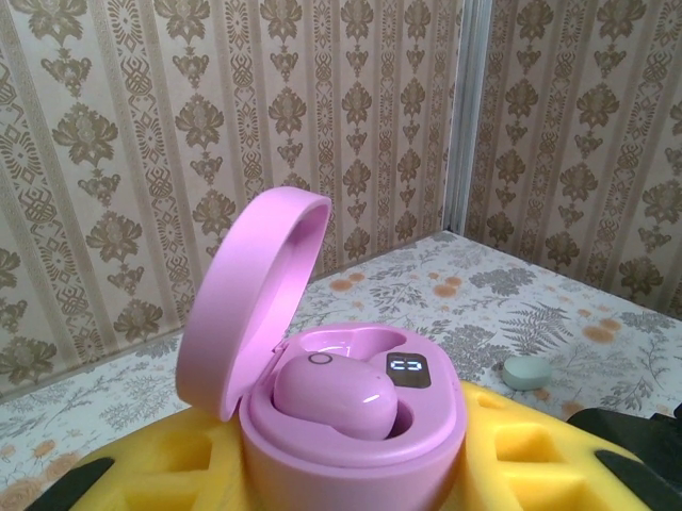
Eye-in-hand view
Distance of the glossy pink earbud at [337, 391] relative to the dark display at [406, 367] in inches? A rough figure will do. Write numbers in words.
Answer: one inch
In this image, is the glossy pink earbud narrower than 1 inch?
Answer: yep
